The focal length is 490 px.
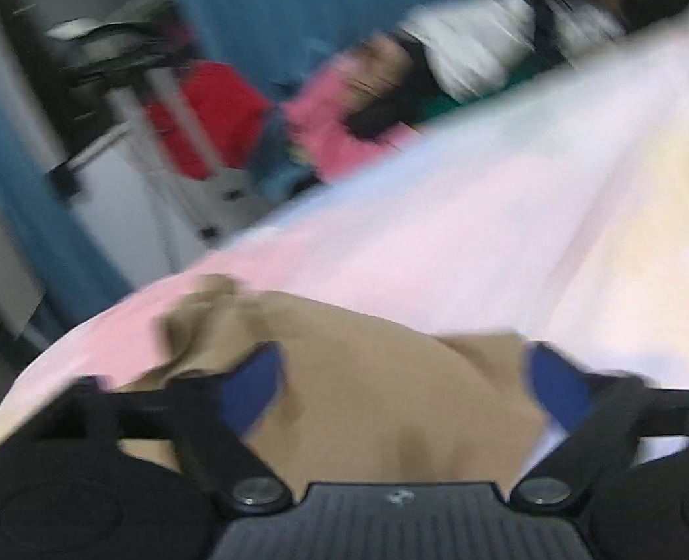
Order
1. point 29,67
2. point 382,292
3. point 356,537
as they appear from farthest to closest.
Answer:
1. point 29,67
2. point 382,292
3. point 356,537

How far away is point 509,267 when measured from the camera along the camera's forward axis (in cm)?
34.6

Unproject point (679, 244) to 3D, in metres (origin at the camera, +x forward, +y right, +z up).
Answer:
(0.288, 0.237, 0.021)

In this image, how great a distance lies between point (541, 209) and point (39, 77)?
1.80 meters

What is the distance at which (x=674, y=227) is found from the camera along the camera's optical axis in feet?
0.99

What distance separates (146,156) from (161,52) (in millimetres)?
700

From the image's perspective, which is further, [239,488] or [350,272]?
[350,272]

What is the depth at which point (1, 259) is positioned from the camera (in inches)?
45.80

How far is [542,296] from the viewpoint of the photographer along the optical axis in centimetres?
31.2

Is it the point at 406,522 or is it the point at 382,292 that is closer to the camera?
the point at 406,522

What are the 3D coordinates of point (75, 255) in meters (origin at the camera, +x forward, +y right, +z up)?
(1.660, -1.033, 0.074)

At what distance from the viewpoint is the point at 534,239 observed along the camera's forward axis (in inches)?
14.10

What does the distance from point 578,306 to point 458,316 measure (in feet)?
0.27

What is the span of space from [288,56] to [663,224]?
1.28 meters

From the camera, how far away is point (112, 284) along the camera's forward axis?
5.764ft

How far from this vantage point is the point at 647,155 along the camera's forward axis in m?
0.38

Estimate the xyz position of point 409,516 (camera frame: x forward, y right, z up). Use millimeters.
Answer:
(57, 8, -31)

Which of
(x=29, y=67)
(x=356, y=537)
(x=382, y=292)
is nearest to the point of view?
(x=356, y=537)

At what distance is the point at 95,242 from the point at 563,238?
1.78 meters

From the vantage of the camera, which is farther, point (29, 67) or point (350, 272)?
point (29, 67)

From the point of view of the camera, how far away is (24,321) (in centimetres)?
121.7

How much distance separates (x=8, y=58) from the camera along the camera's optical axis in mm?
1318

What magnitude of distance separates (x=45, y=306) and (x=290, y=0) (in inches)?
51.63
